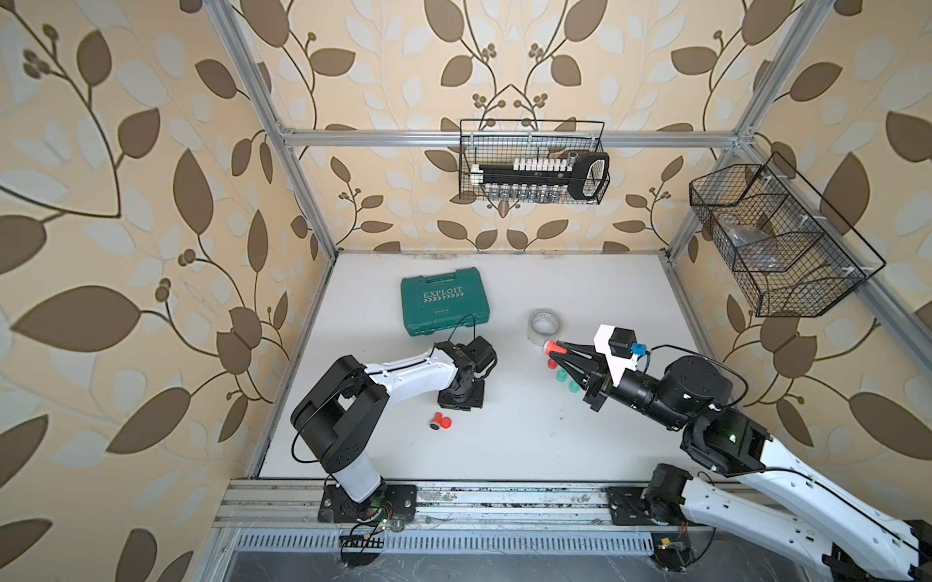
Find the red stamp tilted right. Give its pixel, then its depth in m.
(435, 425), 0.849 m
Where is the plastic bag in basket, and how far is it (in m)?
(756, 250), 0.715 m
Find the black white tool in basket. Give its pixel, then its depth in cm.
(585, 176), 85.3 cm
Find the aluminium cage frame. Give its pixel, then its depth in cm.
(750, 139), 89.6 cm
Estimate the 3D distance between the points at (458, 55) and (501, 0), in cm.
13.1
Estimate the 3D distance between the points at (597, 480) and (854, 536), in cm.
42.9
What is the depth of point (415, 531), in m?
0.727
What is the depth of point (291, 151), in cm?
97.1
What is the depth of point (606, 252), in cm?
125.2
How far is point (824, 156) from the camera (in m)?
0.717
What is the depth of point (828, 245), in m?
0.669
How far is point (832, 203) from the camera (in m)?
0.677
